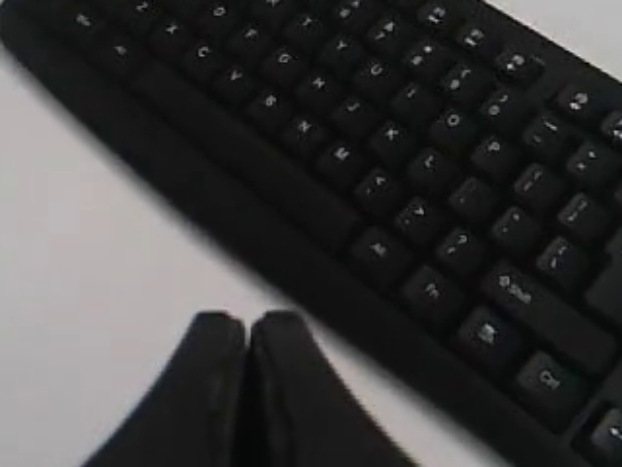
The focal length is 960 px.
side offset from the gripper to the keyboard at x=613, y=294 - right 13 cm
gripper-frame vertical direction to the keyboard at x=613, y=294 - down
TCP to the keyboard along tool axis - 19 cm
